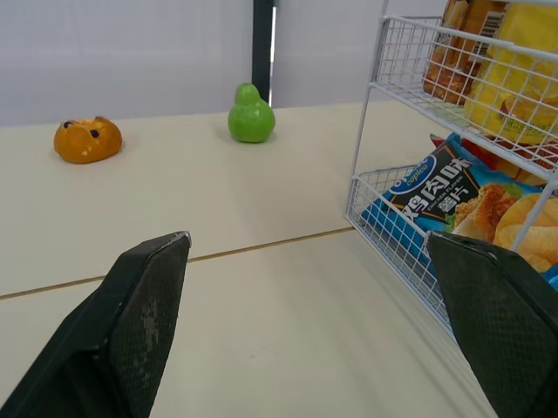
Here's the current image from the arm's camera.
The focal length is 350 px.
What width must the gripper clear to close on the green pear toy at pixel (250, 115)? Roughly 6.8 cm.
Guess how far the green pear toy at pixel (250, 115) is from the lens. Its depth is about 52.1 cm.
